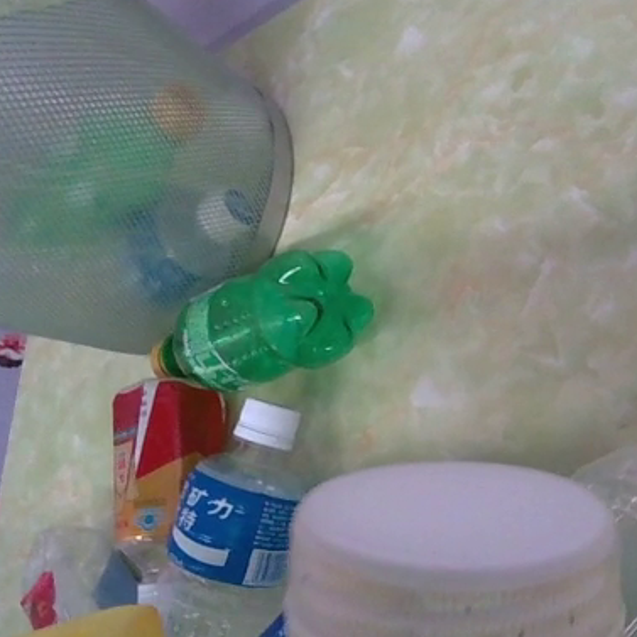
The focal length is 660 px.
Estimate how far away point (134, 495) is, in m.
0.366
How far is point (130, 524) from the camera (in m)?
0.363
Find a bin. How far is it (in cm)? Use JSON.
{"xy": [36, 154], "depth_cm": 30.7}
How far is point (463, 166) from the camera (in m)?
0.347
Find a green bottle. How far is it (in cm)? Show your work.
Location: (264, 320)
Endpoints: (239, 277), (282, 374)
Apparent span = √((282 - 239)² + (374 - 277)²) = 106 px
Physical span ≈ 5.6 cm
Distance = focal length × physical span / apparent span = 660 × 5.6 / 106 = 34.9 cm
